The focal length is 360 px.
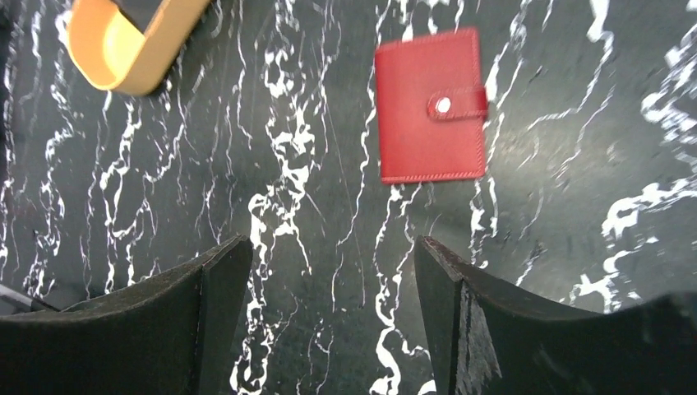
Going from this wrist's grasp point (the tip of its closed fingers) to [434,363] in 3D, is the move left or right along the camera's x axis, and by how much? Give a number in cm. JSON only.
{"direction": "right", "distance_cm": 3.6}

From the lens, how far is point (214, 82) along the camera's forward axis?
1.146ft

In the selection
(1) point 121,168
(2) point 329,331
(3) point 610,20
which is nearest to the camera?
(3) point 610,20

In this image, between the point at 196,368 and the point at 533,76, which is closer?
the point at 196,368

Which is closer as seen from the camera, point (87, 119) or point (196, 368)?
point (196, 368)

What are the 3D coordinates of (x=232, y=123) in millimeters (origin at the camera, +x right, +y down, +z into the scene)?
(-113, -75, 345)

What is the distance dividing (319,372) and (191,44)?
0.343m

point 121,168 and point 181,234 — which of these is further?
point 121,168

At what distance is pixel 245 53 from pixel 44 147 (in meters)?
0.324

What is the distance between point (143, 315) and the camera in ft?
0.232

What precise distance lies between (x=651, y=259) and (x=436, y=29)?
0.219 metres

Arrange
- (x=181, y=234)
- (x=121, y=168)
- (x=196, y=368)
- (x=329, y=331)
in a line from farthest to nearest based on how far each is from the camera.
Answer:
(x=121, y=168) → (x=181, y=234) → (x=329, y=331) → (x=196, y=368)

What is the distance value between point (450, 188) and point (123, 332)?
0.802ft

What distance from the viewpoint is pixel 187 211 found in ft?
1.219

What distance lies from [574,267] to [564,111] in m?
0.108

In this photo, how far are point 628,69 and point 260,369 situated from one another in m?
0.388

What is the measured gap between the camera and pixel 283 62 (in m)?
0.320

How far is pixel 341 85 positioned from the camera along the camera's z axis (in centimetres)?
30.2

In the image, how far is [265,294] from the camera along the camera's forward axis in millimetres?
343

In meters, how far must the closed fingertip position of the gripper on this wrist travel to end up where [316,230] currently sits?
0.171

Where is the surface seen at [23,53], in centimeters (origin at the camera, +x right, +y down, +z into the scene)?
(-42.1, -19.0, 45.7)

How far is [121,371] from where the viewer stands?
0.207 feet

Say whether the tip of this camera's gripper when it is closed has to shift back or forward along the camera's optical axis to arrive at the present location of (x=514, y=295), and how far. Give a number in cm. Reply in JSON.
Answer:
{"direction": "back", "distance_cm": 6.8}

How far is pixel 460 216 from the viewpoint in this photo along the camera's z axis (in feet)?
0.896

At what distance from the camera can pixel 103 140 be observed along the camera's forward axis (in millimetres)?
412

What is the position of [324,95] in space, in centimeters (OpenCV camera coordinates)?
(-2.2, -9.1, 30.8)

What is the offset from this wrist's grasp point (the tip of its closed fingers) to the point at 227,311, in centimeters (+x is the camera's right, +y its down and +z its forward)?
(-3.3, 1.9, -3.2)
